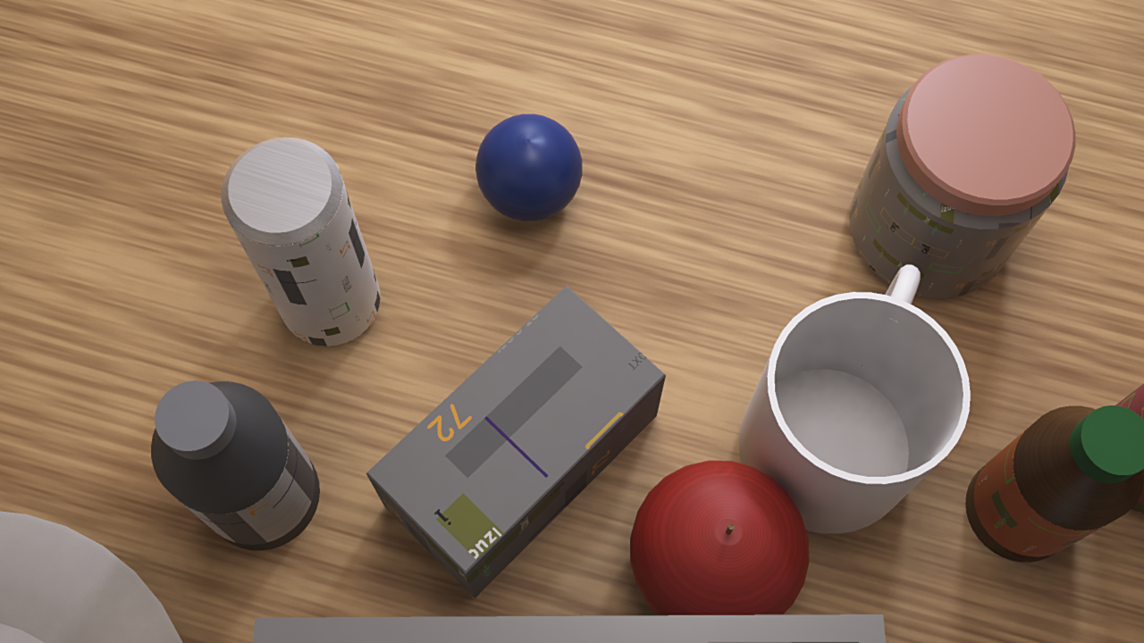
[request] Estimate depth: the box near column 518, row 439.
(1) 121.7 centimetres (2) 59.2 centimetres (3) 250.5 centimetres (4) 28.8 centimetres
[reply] (2) 59.2 centimetres
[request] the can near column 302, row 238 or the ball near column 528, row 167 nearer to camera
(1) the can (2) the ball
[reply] (1) the can
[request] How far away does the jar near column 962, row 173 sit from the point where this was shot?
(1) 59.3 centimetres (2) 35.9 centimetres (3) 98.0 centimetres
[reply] (1) 59.3 centimetres
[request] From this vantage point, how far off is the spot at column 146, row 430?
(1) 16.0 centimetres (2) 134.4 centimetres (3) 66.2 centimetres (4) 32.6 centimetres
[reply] (3) 66.2 centimetres
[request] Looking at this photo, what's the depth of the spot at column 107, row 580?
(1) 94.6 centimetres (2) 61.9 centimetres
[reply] (2) 61.9 centimetres
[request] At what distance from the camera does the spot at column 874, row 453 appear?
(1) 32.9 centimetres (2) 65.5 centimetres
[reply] (2) 65.5 centimetres
